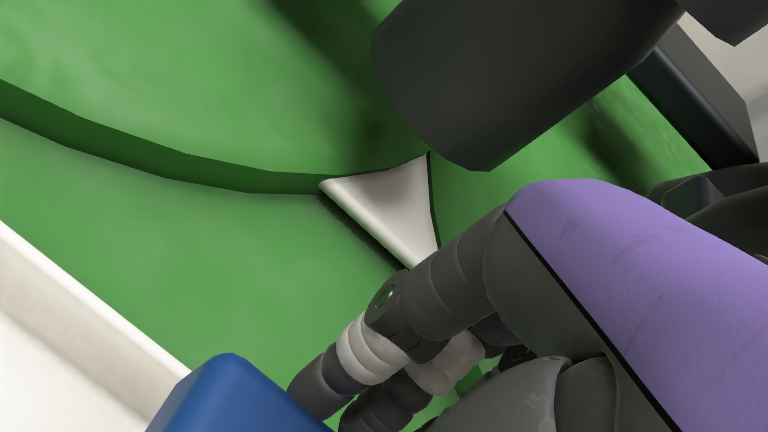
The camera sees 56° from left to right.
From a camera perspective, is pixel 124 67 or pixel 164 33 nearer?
pixel 124 67

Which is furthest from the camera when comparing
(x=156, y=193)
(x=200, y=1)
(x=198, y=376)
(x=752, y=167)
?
(x=752, y=167)

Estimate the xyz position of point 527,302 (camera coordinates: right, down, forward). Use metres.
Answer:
(0.021, 0.013, 0.106)

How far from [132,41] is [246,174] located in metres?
0.090

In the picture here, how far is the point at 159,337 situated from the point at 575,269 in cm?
27.0

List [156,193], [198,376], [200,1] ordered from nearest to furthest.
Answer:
[198,376] < [156,193] < [200,1]

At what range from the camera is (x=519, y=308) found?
0.109m

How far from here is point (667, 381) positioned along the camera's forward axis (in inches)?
2.76

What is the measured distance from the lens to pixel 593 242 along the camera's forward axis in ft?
0.324

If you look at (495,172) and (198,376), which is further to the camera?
(495,172)

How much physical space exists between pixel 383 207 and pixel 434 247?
0.045 meters

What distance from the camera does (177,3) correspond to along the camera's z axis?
0.403 m

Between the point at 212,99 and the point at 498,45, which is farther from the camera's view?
the point at 212,99

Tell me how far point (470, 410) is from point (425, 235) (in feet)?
1.267

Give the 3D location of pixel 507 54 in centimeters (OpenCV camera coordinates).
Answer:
(5.9, -7.7, 34.2)

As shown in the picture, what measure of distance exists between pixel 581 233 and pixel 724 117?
58.1 centimetres

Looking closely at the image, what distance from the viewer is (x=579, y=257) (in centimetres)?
9.9

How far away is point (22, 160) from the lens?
329 mm

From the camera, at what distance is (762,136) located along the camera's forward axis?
9.909 feet

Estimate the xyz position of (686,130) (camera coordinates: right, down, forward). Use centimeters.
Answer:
(26.1, -7.4, 61.8)

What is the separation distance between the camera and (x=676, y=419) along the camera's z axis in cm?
6.6

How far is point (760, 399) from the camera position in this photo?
0.062m

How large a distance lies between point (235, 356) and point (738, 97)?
66.4 centimetres
